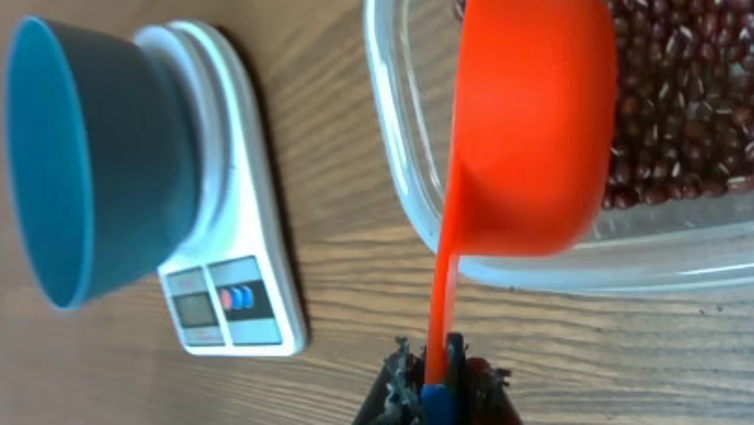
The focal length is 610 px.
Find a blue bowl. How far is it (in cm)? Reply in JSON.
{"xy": [97, 120], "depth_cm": 29.0}
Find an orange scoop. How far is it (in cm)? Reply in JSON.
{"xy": [537, 68], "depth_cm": 10.9}
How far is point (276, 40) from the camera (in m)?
0.355
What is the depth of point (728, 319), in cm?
19.3
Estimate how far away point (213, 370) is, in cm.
44.9
